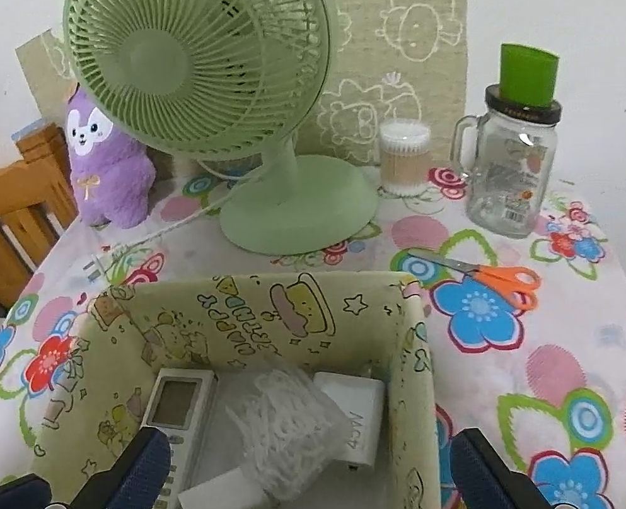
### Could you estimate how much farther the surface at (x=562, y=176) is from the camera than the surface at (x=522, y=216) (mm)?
About 117 millimetres.

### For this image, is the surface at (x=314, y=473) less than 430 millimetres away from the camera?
Yes.

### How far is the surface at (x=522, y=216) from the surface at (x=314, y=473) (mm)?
About 303 millimetres.

